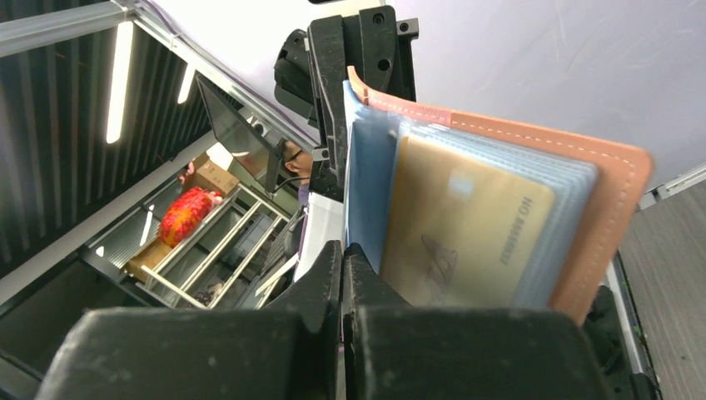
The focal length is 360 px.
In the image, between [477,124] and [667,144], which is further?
[667,144]

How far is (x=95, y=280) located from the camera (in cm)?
369.9

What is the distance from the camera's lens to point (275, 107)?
0.752 meters

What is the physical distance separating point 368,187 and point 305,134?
632 millimetres

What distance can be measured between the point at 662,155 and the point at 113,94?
132.12 inches

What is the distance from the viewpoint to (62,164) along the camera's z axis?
2.962m

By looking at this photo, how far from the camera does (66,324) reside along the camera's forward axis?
11.255 ft

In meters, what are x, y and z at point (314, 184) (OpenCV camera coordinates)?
(-0.036, -0.021, 0.374)

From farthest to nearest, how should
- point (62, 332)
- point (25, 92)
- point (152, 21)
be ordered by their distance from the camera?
point (62, 332), point (25, 92), point (152, 21)

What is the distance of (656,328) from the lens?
40.9 centimetres

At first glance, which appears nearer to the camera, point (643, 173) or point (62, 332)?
point (643, 173)

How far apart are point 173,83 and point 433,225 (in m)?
4.094

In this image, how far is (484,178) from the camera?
12.1 centimetres

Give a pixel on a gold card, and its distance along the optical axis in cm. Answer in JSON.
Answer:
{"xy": [466, 225], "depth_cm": 13.1}

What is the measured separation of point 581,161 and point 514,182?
20mm

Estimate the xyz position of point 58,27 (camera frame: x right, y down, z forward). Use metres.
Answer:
(-0.495, -0.303, 0.608)

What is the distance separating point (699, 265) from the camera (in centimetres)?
41.4

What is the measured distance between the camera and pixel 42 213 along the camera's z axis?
314.6cm
